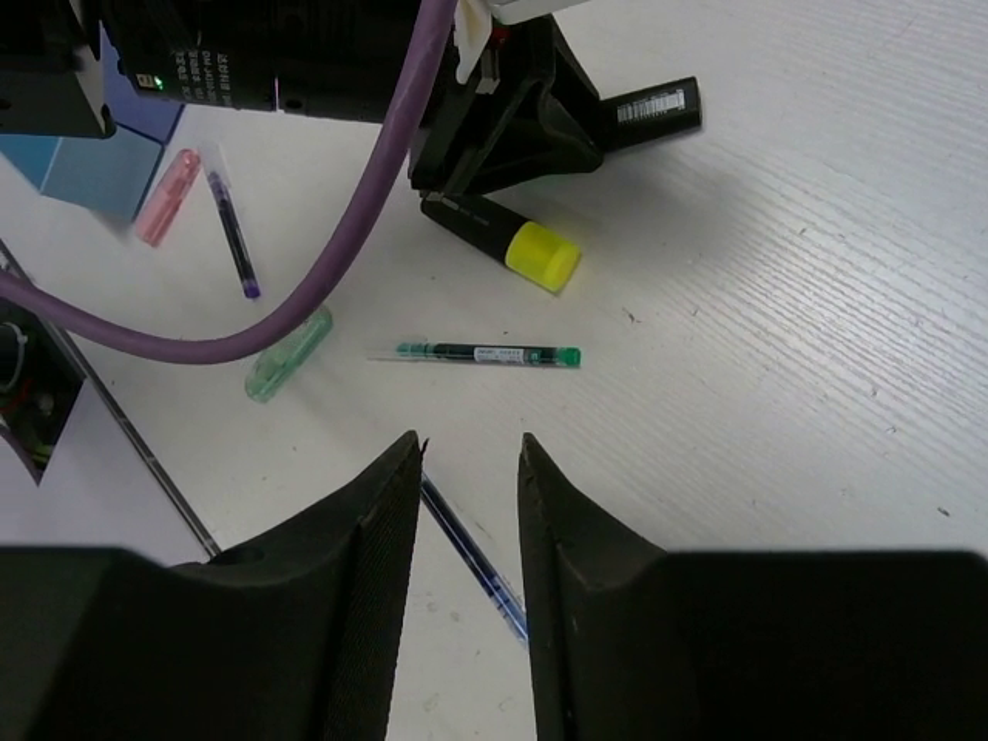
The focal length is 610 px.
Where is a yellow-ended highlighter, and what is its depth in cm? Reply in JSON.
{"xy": [519, 243], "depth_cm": 31.8}
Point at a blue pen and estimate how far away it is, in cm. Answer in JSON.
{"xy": [510, 605], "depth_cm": 31.6}
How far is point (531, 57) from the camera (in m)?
0.20
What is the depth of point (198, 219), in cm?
48.0
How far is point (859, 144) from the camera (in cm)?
25.9
